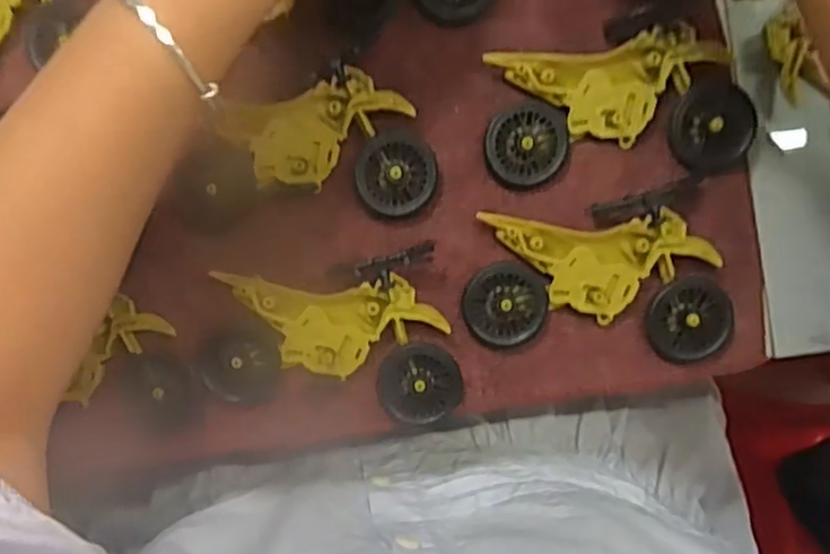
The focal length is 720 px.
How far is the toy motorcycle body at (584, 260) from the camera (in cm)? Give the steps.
Endpoints: (477, 214), (722, 264)
Real size ≈ 11.3 cm
Apparent size = √((722 - 477)² + (264 - 214)²) = 250 px
Distance = focal length × real size / apparent size = 720 × 11.3 / 250 = 32.5 cm
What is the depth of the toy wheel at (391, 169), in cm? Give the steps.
Endpoints: (396, 128), (396, 220)
Real size ≈ 4.2 cm
Apparent size = 220 - 128 = 92 px
Distance = focal length × real size / apparent size = 720 × 4.2 / 92 = 32.9 cm
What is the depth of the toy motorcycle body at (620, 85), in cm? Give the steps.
Endpoints: (503, 78), (725, 47)
Real size ≈ 10.0 cm
Apparent size = √((725 - 503)² + (78 - 47)²) = 224 px
Distance = focal length × real size / apparent size = 720 × 10.0 / 224 = 32.1 cm
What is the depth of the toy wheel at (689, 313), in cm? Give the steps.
Endpoints: (689, 273), (689, 364)
Real size ≈ 4.1 cm
Apparent size = 364 - 273 = 91 px
Distance = focal length × real size / apparent size = 720 × 4.1 / 91 = 32.4 cm
